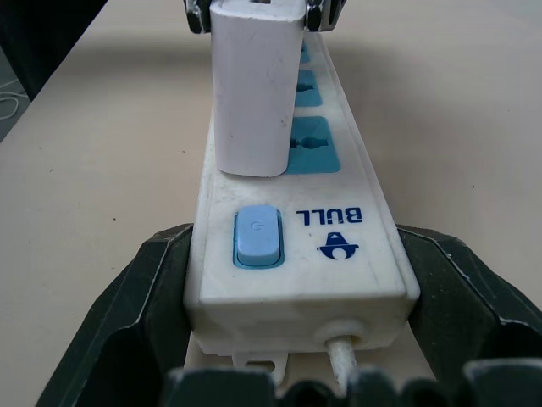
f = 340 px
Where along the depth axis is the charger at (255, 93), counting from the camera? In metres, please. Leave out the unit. 0.086
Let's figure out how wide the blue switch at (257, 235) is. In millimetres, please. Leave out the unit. 12
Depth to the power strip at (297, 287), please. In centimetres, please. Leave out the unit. 7.6
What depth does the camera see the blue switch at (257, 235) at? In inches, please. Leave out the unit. 3.3
